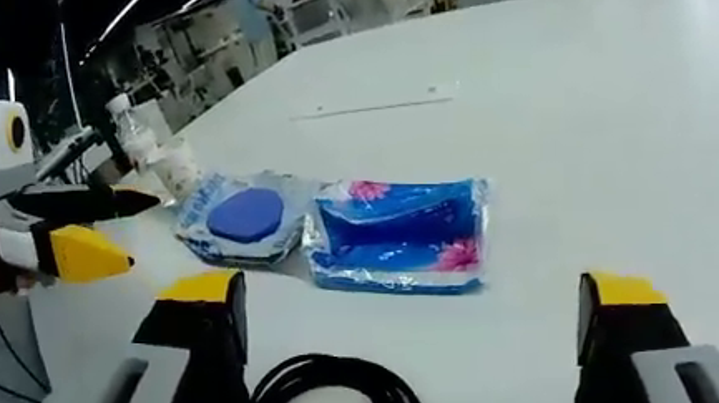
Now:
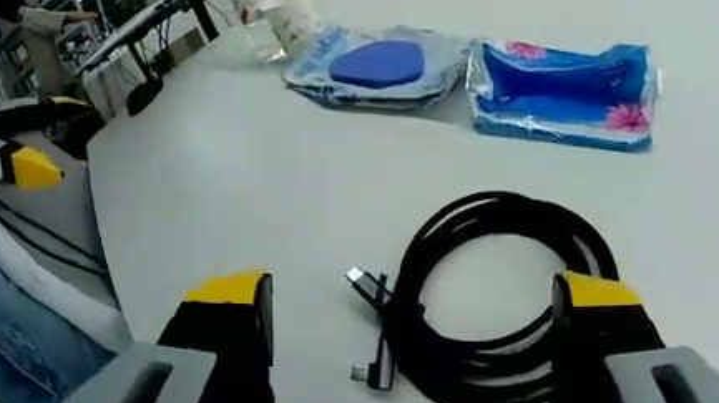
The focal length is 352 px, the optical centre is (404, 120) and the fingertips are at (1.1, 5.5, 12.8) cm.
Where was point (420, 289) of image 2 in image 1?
out of view
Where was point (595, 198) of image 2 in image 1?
[417, 347]
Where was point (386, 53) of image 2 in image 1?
[251, 204]
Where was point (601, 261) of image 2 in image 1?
out of view
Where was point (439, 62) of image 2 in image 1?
[294, 211]
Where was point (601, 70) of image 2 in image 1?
[429, 212]
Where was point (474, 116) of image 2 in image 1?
[312, 273]
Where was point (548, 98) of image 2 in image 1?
[383, 245]
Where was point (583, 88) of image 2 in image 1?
[418, 228]
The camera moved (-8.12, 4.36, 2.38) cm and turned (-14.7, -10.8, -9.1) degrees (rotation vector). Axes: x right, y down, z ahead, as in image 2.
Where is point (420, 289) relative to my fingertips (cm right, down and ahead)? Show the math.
In image 1: out of view, so can't triangulate
Depth by eye ≈ 15.4 cm
Right of the camera ≈ 0.8 cm
Down from the camera ≈ 8.1 cm
Offset = (right, down, depth) − fingertips = (0.8, 8.1, 15.4) − (1.1, 5.5, 12.8) = (-0.3, 2.6, 2.6) cm
Between the fingers? no
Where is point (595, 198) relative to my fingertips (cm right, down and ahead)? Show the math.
In image 1: (417, 347)
Lens distortion: too large to triangulate
Depth by eye ≈ 17.2 cm
Right of the camera ≈ 10.6 cm
Down from the camera ≈ 4.4 cm
Offset = (right, down, depth) − fingertips = (10.6, 4.4, 17.2) − (1.1, 5.5, 12.8) = (9.5, -1.1, 4.4) cm
Between the fingers? no
